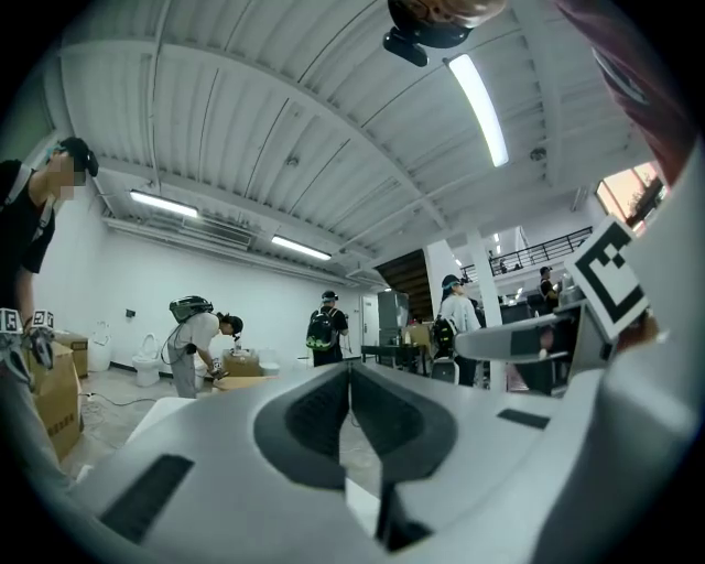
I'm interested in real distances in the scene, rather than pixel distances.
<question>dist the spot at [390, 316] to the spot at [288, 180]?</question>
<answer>Estimated: 9.8 ft.</answer>
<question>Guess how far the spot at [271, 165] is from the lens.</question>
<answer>Looks like 5.3 ft.</answer>
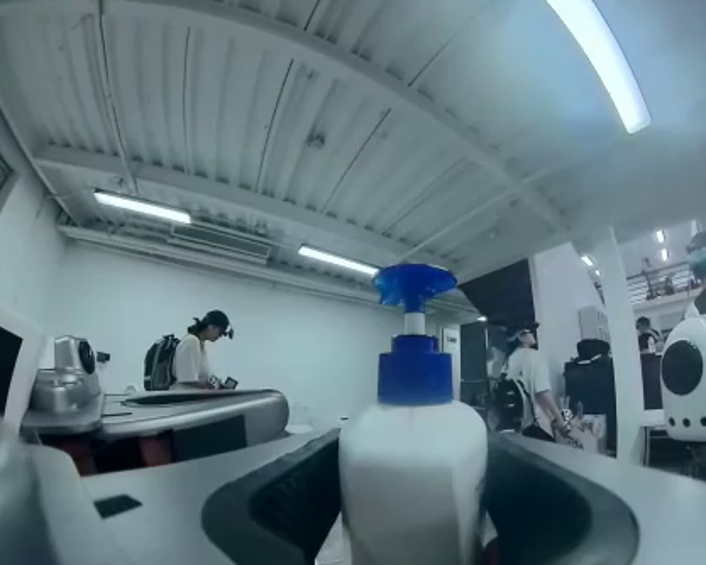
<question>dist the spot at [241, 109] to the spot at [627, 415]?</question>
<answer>Estimated: 12.7 ft.</answer>
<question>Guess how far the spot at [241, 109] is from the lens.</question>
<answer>Looks like 5.7 ft.</answer>
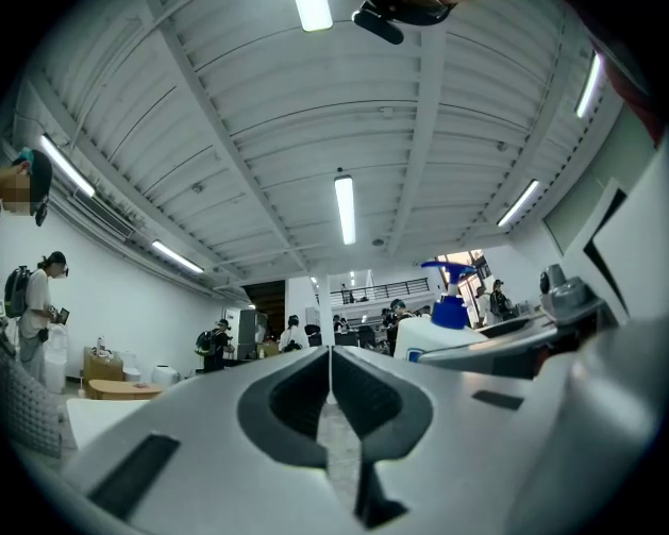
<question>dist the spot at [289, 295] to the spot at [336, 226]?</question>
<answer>Estimated: 6.6 ft.</answer>
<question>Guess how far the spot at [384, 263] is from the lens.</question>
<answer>Looks like 11.3 ft.</answer>
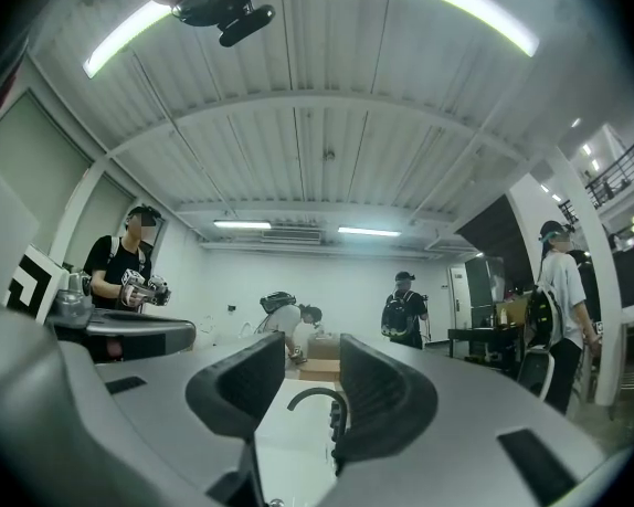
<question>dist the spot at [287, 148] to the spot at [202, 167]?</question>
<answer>Estimated: 4.1 ft.</answer>
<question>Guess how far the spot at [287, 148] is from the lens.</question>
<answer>Looks like 5.7 ft.</answer>
